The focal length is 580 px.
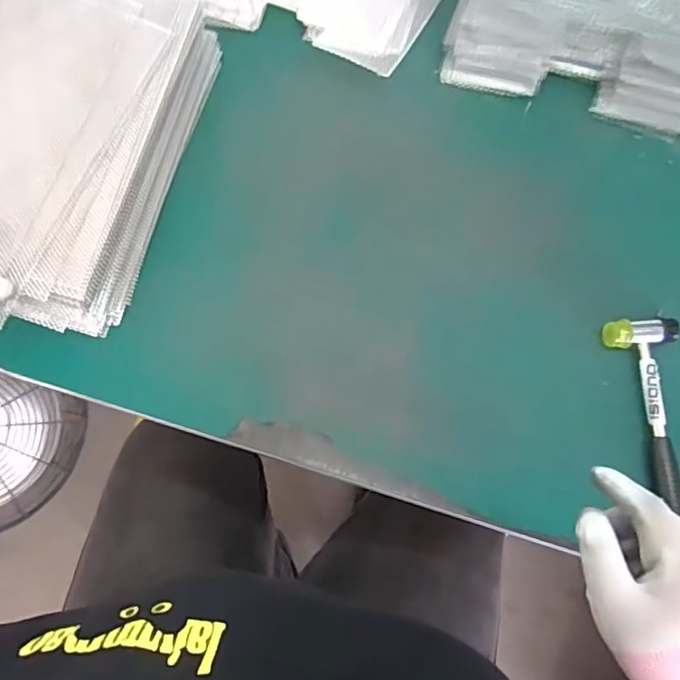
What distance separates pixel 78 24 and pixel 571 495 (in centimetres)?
66.7

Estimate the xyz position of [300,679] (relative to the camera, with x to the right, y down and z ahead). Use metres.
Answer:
(-0.020, 0.170, 0.269)

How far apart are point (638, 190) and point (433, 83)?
0.239m

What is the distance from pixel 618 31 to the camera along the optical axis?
60.3 centimetres

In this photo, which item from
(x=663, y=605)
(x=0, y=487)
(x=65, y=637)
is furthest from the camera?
(x=0, y=487)

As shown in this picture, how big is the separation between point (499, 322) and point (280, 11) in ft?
1.367

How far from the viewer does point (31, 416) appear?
103.0 cm

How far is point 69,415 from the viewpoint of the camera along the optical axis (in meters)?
1.077

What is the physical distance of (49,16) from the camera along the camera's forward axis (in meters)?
0.594

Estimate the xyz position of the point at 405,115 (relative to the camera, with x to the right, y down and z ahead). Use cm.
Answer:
(6.8, -23.7, 66.8)

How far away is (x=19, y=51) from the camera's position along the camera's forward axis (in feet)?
1.909

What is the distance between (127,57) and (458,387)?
1.558 ft

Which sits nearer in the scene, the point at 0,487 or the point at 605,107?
the point at 605,107

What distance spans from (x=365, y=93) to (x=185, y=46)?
0.635 ft

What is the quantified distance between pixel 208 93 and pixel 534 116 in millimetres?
346

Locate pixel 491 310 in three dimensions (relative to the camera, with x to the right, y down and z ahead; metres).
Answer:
(0.163, -0.026, 0.651)

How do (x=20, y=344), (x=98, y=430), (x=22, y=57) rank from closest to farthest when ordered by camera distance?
(x=20, y=344), (x=22, y=57), (x=98, y=430)

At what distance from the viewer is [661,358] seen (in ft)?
1.884

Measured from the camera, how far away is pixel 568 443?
582 mm

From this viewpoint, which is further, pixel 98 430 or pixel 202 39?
pixel 98 430

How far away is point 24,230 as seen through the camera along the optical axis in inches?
20.15

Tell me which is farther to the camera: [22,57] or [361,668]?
[22,57]

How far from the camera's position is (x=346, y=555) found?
2.225ft
